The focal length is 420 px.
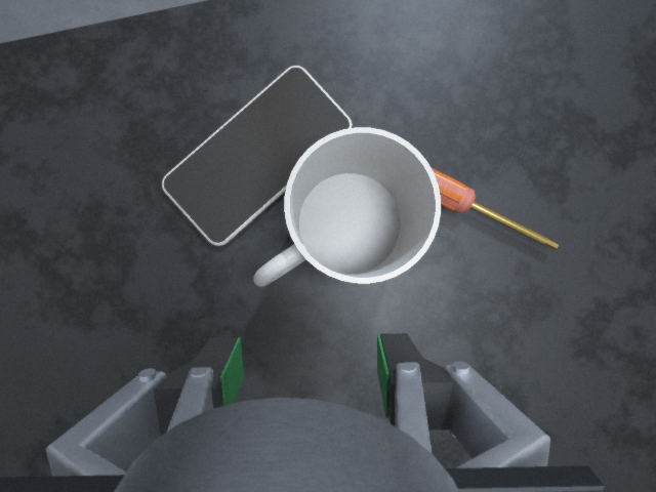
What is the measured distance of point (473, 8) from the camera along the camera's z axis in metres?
0.35

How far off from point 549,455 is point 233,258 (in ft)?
0.98

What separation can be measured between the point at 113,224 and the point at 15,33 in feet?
3.38

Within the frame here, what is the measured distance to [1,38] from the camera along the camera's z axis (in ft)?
3.33

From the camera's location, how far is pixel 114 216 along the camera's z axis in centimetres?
33.6

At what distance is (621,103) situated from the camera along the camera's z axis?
1.143 ft

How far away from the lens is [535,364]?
1.104 feet

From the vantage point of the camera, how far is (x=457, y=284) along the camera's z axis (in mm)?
338

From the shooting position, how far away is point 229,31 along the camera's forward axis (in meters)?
0.34

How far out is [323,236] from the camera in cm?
33.4

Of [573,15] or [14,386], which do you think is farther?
[573,15]

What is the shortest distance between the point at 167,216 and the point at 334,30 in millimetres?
206

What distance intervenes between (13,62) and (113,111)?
0.296 ft

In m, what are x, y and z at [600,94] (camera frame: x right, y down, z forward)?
(0.226, -0.126, 0.348)

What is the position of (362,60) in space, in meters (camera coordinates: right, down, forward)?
(0.028, -0.153, 0.346)
